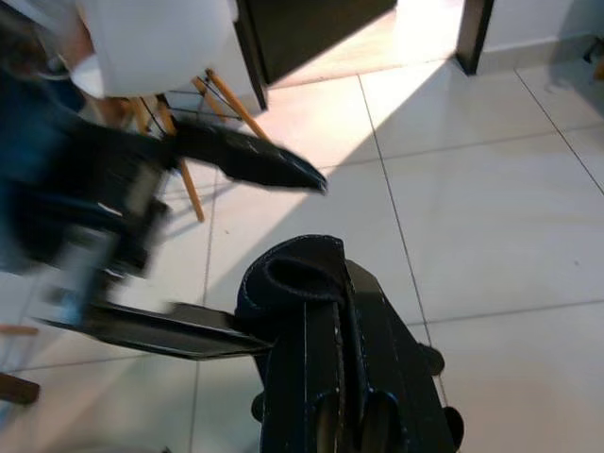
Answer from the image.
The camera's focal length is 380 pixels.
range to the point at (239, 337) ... 98 mm
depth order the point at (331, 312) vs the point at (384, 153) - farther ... the point at (384, 153)
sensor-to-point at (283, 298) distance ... 79 mm
